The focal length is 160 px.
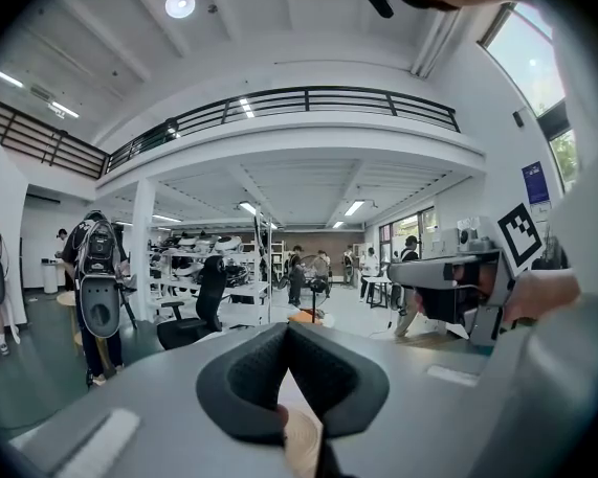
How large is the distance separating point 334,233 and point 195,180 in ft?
14.95

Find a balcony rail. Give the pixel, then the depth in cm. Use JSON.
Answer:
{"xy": [290, 104], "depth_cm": 191.5}

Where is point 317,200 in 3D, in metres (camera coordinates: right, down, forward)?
(0.504, -1.032, 4.148)

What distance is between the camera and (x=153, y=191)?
78.46 inches

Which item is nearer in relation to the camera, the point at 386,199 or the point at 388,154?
the point at 388,154

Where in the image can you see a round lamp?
(178,4)

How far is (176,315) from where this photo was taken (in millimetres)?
1267

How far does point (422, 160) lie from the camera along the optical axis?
165.9 centimetres

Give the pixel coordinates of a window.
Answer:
[536,51]

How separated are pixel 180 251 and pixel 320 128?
7.738ft

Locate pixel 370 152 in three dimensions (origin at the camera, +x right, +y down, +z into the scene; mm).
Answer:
(842, -1022, 1666)

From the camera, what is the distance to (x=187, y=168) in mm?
1863

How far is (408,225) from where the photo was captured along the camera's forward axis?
4.37 meters

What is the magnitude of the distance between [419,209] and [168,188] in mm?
6091

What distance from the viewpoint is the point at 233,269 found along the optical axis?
195.0cm

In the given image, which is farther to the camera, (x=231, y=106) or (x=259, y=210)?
(x=231, y=106)

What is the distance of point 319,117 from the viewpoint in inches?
61.41

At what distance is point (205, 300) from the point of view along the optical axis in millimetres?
1329

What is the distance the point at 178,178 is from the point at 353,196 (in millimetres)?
3943

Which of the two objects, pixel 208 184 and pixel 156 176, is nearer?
pixel 156 176
